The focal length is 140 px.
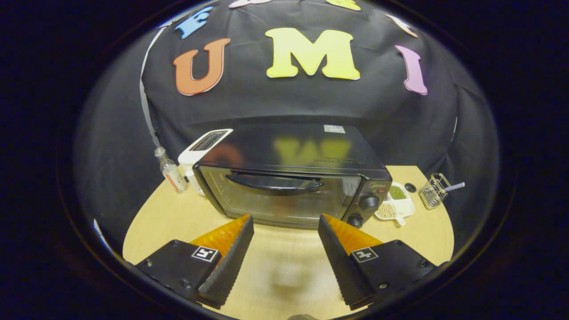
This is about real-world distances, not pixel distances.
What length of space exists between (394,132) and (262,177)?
2.031 feet

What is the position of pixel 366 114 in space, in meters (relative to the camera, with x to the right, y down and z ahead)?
(0.312, -0.219, 0.476)

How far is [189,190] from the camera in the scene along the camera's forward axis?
42.3 cm

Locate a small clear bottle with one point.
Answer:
[171,171]

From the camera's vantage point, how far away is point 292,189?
0.179 meters

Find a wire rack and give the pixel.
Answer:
[434,190]

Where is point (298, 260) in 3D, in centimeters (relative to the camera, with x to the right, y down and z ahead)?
(2.2, 23.6, 22.9)

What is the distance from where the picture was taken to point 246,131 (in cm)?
34.6

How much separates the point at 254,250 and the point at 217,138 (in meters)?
0.385

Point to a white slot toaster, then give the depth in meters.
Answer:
(202, 149), 0.355 meters

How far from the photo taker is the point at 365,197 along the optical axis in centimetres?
19.8

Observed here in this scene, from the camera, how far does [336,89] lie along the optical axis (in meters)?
0.445

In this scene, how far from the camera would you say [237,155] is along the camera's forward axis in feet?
0.775

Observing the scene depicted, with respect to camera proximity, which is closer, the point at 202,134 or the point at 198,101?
the point at 198,101

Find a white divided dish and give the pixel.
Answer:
(398, 204)

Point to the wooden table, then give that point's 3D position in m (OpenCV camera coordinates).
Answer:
(178, 222), at (-0.333, 0.208, 0.292)

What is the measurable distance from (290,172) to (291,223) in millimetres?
175

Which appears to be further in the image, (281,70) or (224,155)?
(281,70)

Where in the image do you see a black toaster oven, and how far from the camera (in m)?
(293,178), 0.191 m

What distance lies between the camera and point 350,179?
0.184m

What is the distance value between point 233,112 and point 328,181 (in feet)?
1.647

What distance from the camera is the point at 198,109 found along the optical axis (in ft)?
1.640

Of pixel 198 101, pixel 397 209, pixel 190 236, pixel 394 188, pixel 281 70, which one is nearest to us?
pixel 190 236
